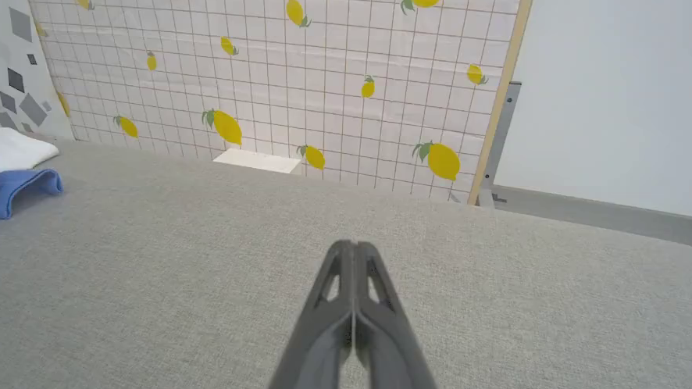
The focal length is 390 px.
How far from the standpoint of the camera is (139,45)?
3.349 feet

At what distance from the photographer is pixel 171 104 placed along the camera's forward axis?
3.567 feet

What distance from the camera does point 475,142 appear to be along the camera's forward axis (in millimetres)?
921

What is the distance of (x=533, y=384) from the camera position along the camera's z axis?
0.248 m

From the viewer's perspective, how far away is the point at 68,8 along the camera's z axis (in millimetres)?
1019

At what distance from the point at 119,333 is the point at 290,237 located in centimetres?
16.3

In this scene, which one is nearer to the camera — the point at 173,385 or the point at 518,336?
the point at 173,385

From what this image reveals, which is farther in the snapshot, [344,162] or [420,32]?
[344,162]

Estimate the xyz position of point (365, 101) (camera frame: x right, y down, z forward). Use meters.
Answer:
(0.047, -0.221, 0.944)

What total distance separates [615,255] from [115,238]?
49.9 cm

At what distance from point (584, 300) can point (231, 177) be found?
404mm

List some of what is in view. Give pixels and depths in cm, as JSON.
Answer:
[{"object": "plain pale wall", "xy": [682, 69], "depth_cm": 89.5}]

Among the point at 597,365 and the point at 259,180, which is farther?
the point at 259,180

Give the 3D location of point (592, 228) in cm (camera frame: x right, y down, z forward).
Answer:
(28.3, 4.0, 44.2)

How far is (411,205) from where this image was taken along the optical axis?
45.1cm

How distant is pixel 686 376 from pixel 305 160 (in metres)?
0.902

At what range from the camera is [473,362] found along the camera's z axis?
10.26 inches

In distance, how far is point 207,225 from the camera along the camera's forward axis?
15.08 inches
